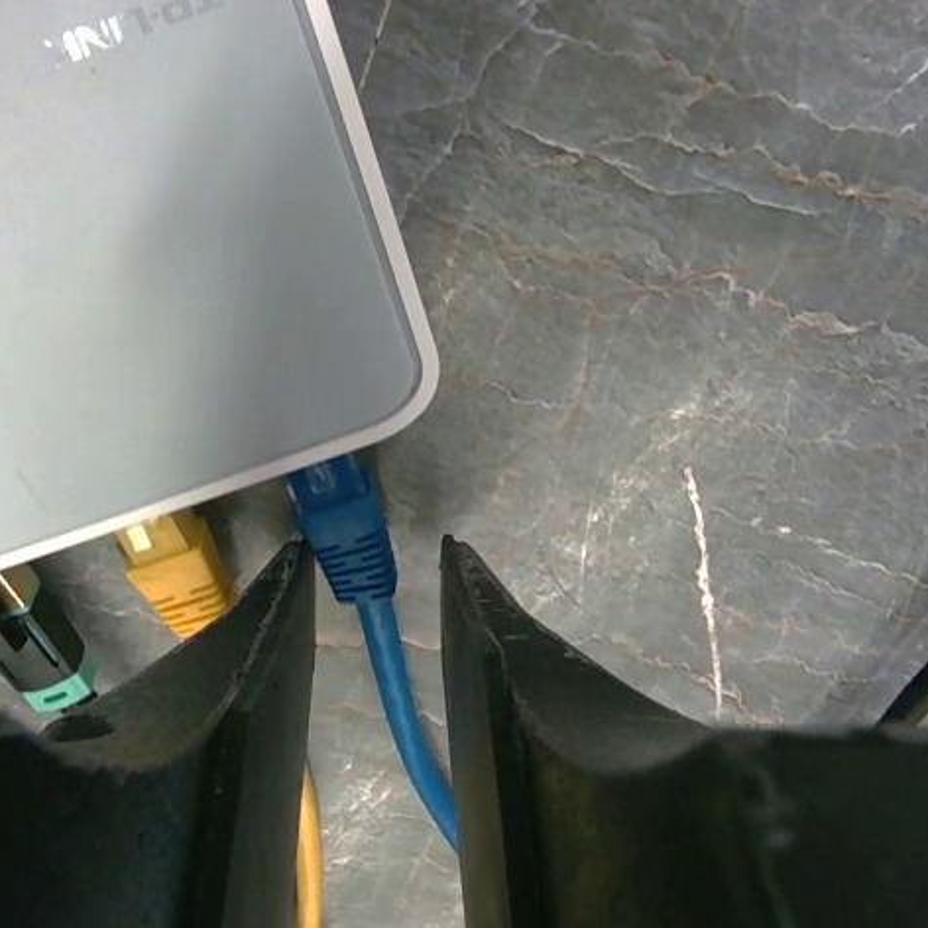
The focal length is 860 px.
What is the fingertip distance to the yellow plug located at (175, 569)?
3.5cm
